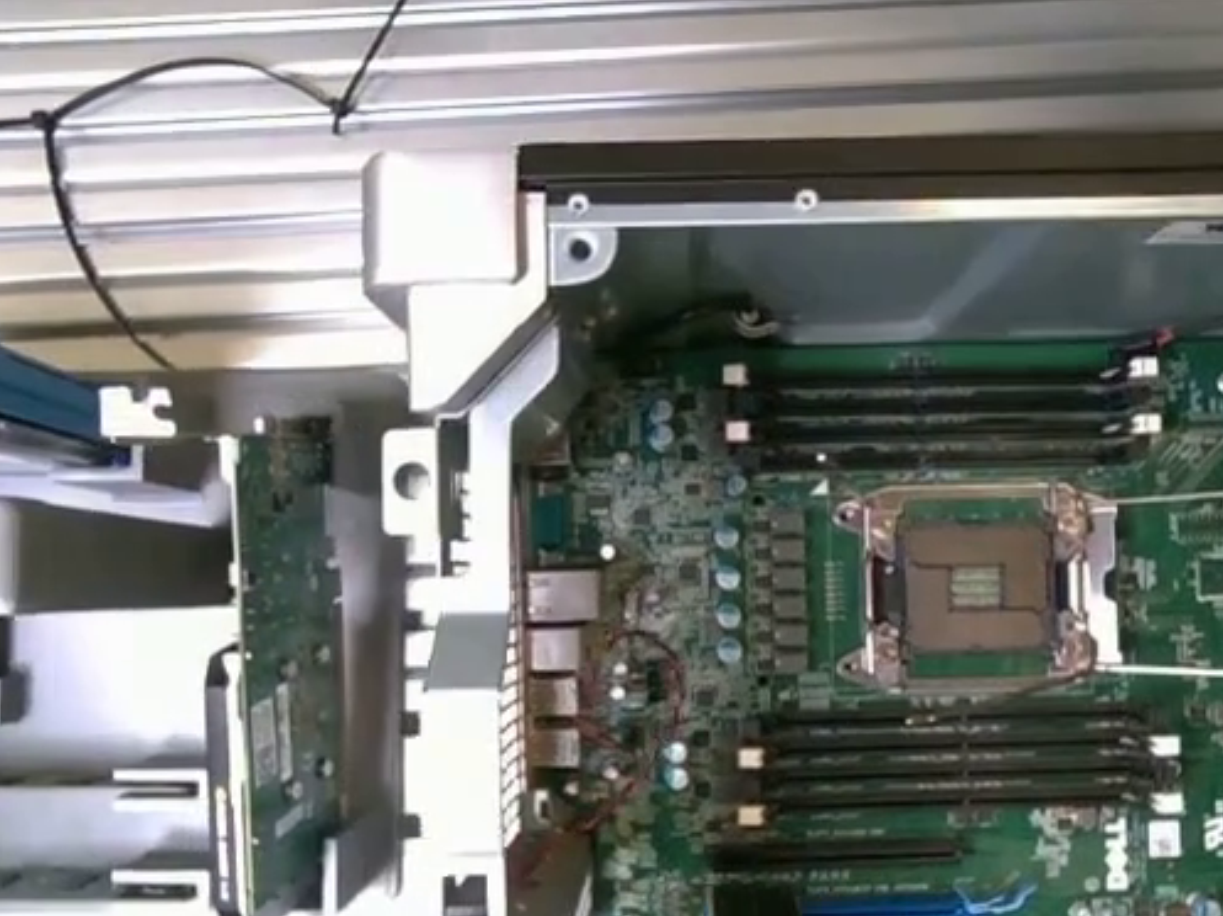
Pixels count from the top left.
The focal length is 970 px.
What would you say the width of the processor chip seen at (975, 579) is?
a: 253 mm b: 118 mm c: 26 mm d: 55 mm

d

